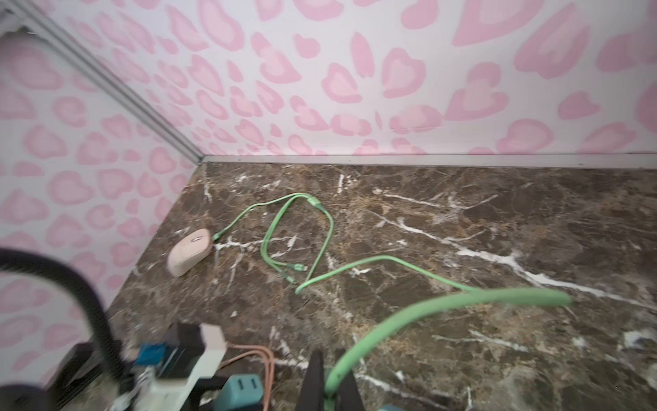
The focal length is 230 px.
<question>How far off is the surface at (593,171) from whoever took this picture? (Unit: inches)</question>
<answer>The surface at (593,171) sits about 10.5 inches away.</answer>
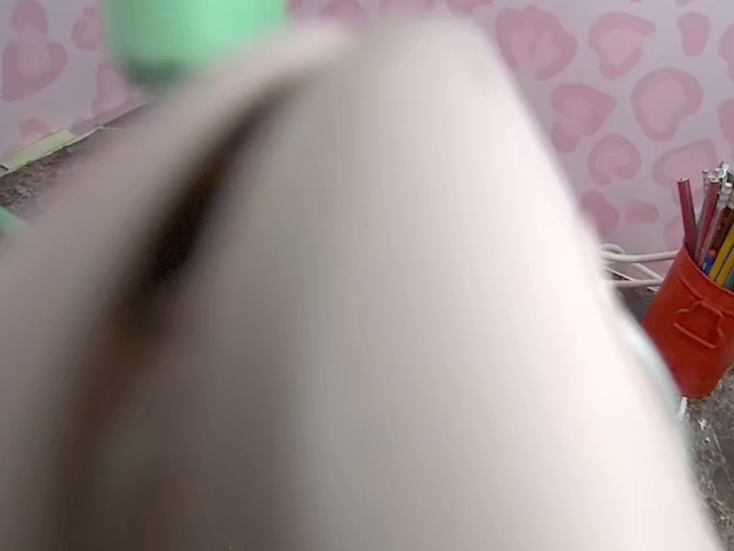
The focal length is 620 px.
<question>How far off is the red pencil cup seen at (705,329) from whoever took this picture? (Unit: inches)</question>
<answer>The red pencil cup seen at (705,329) sits about 18.7 inches away.</answer>
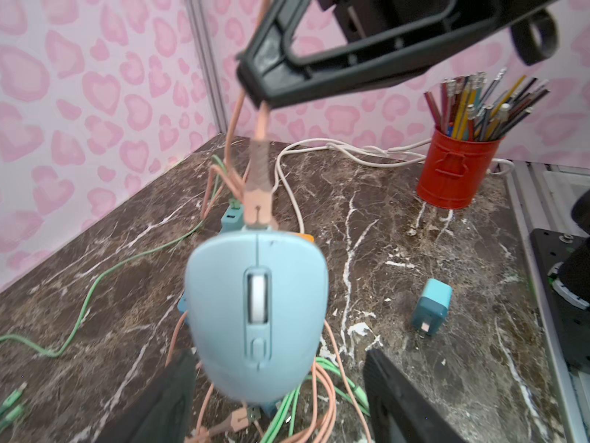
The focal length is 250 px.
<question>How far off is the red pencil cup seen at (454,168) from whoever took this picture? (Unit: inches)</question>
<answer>The red pencil cup seen at (454,168) sits about 16.1 inches away.</answer>
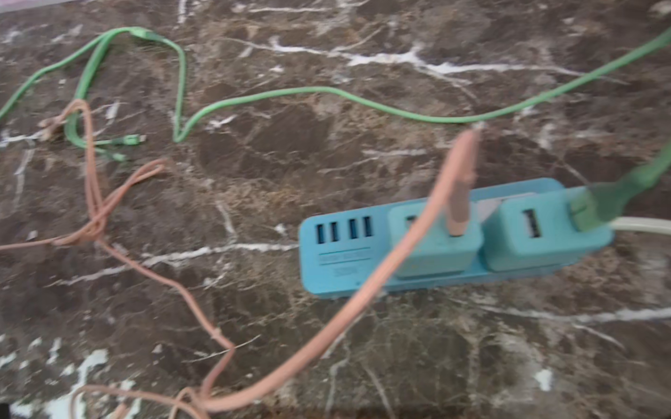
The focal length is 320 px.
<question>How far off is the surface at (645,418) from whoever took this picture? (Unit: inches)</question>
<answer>The surface at (645,418) sits about 7.1 inches away.</answer>
